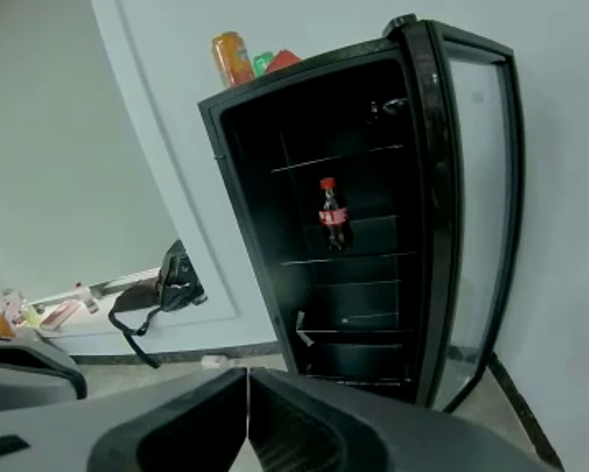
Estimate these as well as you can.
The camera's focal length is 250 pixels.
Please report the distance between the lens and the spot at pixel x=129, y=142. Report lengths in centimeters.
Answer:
88.8 centimeters.
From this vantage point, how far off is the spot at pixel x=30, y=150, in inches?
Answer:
33.4 inches.
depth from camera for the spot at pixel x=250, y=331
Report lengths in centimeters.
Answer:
113.4 centimeters.
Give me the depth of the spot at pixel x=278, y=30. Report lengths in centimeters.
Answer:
69.4 centimeters.
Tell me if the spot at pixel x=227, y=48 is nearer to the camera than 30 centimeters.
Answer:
No.
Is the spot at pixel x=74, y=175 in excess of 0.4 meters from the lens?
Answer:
Yes.
